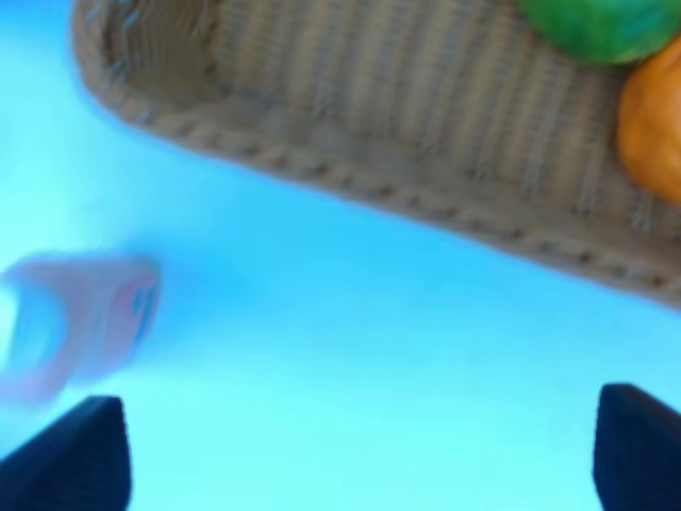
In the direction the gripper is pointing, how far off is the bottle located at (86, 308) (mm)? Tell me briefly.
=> I'd say 98 mm.
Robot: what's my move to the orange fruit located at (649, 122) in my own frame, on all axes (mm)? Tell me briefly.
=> Looks like 119 mm to the right, 26 mm up and 161 mm forward.
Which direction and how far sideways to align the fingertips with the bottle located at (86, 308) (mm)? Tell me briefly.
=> Probably 90 mm to the left.
